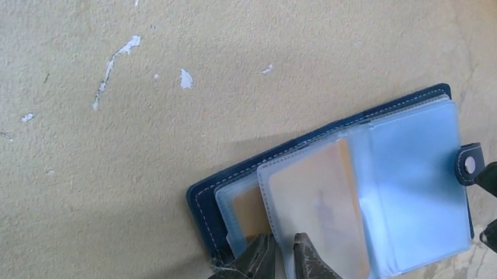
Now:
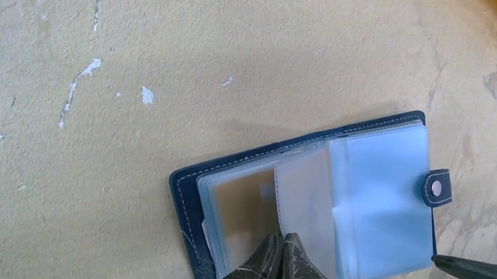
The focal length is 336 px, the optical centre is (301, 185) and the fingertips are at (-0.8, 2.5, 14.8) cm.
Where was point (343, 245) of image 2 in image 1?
[375, 235]
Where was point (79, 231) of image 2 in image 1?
[107, 223]
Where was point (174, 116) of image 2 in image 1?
[212, 103]
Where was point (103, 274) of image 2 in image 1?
[130, 271]
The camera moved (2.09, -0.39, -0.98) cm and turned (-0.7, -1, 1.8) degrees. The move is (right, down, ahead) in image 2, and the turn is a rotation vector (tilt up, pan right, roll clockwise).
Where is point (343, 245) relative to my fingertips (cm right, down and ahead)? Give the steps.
Match in image 1: (375, 235)
Lens distortion: small
With the camera's turn undone = (375, 235) rotated by (0.7, 1, -1.8) degrees = (383, 229)
Shift in x = 383 - 343 = 40 px
Pixels from centre = 383 - 301 = 82 px
Depth = (focal length * move right - pixels from centre * move ahead) / shift = (336 * 2.09 - 82 * (-0.98)) / 40 = (702.24 - (-80.36)) / 40 = 782.6 / 40 = 19.6 cm
Right of the camera = (x - centre x) * depth / focal length = (343 - 301) * 19.6 / 336 = 2.5 cm
Down from the camera = (y - centre y) * depth / focal length = (245 - 185) * 19.6 / 336 = 3.5 cm
From the fingertips = (right, down, depth) - fingertips = (2.5, 3.5, 19.6) - (-0.8, 2.5, 14.8) = (3.3, 1.0, 4.8) cm
Between the fingers? no
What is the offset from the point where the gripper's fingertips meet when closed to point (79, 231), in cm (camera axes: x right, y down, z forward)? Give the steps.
Match in image 1: (107, 223)
Lens distortion: small
With the camera's turn undone = (107, 223) rotated by (0.7, 1, -1.8) degrees = (116, 224)
Shift in x = 116 - 79 = 37 px
Pixels from centre = 116 - 301 = -185 px
Depth = (focal length * move right - pixels from centre * move ahead) / shift = (336 * 2.09 - (-185) * (-0.98)) / 37 = (702.24 - 181.3) / 37 = 520.94 / 37 = 14.1 cm
Right of the camera = (x - centre x) * depth / focal length = (79 - 301) * 14.1 / 336 = -9.3 cm
Down from the camera = (y - centre y) * depth / focal length = (231 - 185) * 14.1 / 336 = 1.9 cm
From the fingertips = (right, down, depth) - fingertips = (-9.3, 1.9, 14.1) - (-0.8, 2.5, 14.8) = (-8.5, -0.6, -0.7) cm
Between the fingers? no
